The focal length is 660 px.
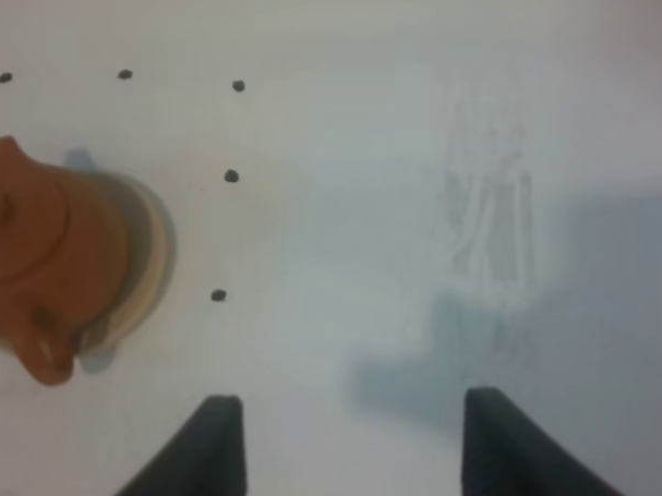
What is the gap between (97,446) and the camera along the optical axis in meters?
0.098

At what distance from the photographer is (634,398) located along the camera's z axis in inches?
12.39

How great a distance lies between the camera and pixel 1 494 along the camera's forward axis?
8.5 cm

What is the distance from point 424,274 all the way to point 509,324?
49 mm

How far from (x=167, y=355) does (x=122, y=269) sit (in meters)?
0.050

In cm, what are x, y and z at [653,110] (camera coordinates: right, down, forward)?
(17.9, -7.6, 37.3)

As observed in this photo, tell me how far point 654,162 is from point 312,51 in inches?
8.06

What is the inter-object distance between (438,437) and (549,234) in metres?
0.120

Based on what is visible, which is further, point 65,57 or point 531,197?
point 65,57

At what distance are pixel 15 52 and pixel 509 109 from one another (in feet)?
1.008

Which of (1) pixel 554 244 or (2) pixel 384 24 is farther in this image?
(2) pixel 384 24

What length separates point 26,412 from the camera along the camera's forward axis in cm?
33.6

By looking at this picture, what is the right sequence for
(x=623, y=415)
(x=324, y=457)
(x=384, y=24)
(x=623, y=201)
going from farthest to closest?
(x=384, y=24) > (x=623, y=201) > (x=324, y=457) > (x=623, y=415)

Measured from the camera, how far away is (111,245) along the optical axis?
32.1 cm

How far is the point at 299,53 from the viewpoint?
1.339 ft

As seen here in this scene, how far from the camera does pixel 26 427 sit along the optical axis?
33.3 cm

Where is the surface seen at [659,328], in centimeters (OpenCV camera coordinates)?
(15.9, 3.9, 32.6)

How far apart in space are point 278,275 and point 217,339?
0.151 feet

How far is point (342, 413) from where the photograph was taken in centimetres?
32.3

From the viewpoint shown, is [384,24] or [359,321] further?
[384,24]

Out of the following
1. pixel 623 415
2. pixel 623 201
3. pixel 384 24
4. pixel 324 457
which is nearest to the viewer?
pixel 623 415

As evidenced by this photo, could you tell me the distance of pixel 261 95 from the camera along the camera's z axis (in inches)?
15.68

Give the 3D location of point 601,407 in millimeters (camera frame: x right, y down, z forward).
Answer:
(43, 25, 105)
